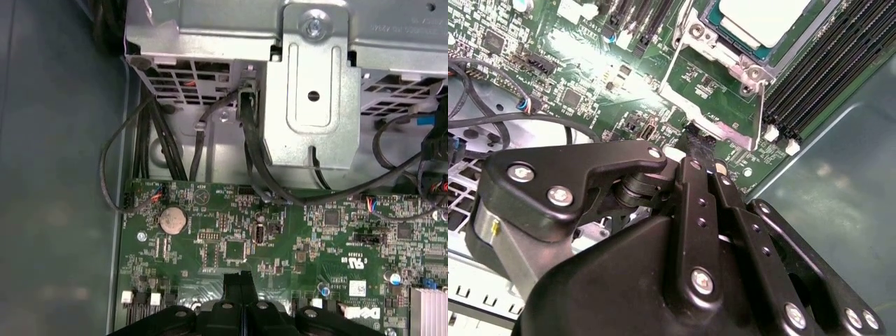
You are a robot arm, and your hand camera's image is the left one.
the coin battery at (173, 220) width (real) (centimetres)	2
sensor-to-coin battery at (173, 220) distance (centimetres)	21
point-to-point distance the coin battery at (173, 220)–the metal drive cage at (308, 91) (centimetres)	13
